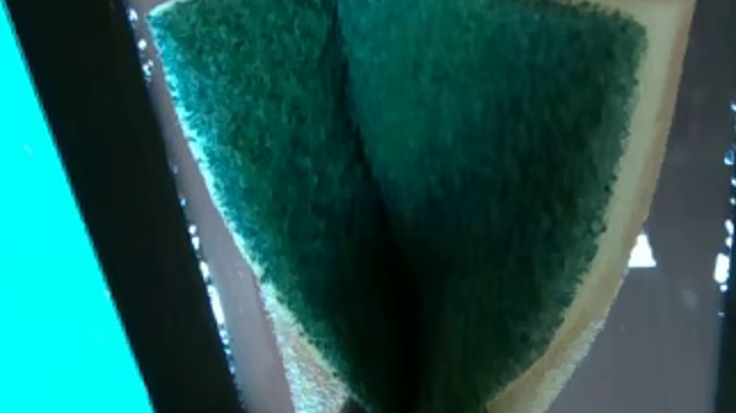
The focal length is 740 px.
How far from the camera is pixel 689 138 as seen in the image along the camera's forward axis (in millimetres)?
190

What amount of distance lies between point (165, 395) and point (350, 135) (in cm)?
19.3

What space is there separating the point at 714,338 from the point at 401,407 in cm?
17.1

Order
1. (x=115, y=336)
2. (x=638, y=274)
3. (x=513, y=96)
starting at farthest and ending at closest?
(x=115, y=336) > (x=638, y=274) > (x=513, y=96)

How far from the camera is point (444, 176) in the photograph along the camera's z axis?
8.3 centimetres

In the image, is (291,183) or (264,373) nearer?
(291,183)

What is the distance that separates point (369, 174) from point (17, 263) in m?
0.252

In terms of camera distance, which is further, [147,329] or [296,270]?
[147,329]

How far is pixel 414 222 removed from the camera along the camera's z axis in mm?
86

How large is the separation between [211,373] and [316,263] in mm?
204

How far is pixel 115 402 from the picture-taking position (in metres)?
0.326

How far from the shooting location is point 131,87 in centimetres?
22.4

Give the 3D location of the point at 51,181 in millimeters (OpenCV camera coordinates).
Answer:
(-112, -9, 269)

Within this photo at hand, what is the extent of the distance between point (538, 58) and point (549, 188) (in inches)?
0.54

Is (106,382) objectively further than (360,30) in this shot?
Yes

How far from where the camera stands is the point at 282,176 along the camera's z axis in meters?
0.085

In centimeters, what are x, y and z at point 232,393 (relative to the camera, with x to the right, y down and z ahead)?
(-5.0, 7.0, 28.8)

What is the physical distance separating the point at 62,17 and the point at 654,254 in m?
0.176

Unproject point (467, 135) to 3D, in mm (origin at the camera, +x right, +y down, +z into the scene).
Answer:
(11, -8, 81)

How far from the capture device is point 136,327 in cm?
23.7

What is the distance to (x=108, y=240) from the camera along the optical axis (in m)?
0.223

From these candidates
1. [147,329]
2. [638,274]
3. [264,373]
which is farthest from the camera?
[264,373]

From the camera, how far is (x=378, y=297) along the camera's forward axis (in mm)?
86
